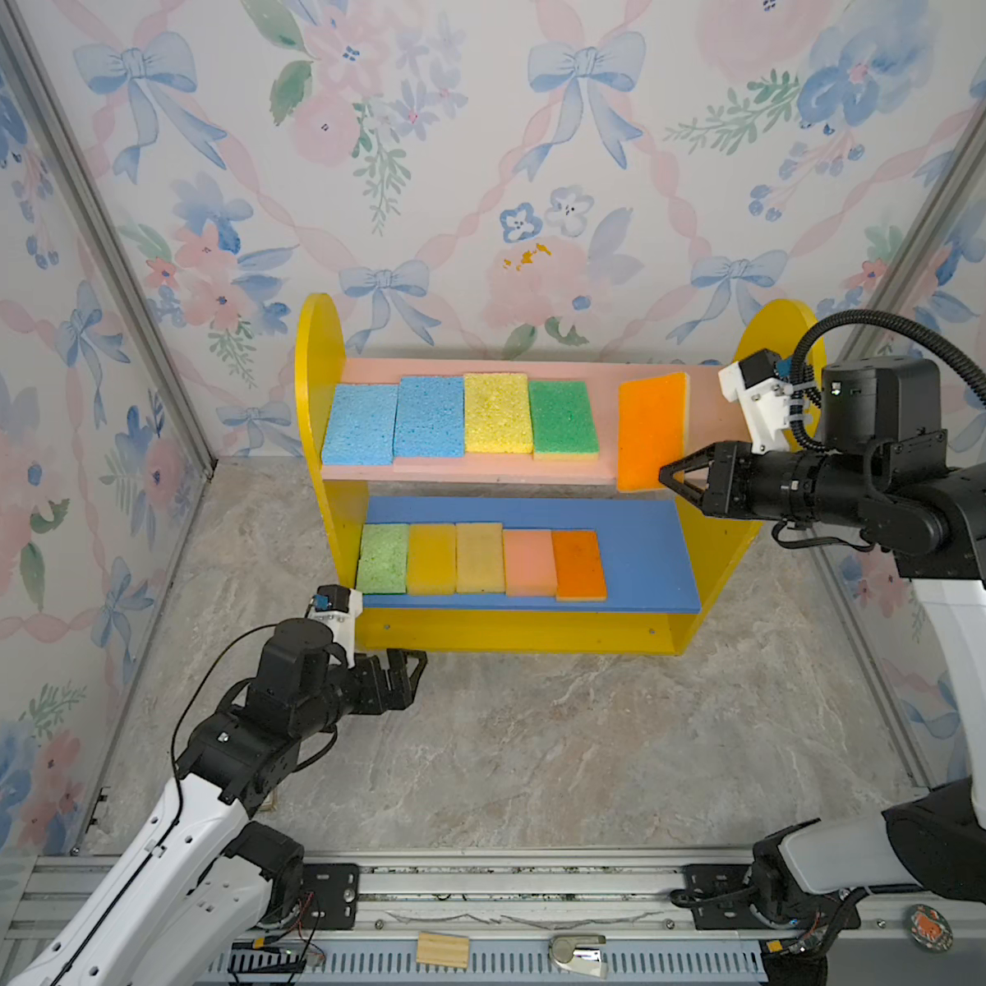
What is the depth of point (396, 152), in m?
0.842
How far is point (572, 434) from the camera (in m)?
0.667
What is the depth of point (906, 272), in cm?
92.5
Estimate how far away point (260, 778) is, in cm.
52.8
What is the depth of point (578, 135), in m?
0.826
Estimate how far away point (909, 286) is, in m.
0.941
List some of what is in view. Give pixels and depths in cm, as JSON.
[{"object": "pale yellow sponge", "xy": [479, 545], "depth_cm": 89.8}, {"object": "pink salmon sponge", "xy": [531, 562], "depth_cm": 87.0}]
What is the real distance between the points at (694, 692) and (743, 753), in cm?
10.3
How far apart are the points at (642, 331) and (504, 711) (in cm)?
67.0
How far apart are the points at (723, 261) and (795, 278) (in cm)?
12.3
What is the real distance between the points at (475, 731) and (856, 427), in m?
0.644
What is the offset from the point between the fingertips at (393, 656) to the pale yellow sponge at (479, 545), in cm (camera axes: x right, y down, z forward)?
11.2, -13.5, 12.1
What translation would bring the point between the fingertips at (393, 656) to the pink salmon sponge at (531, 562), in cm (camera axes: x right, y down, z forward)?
18.5, -11.3, 9.2
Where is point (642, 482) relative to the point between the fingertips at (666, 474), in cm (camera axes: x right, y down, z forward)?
-2.3, 0.8, 0.5
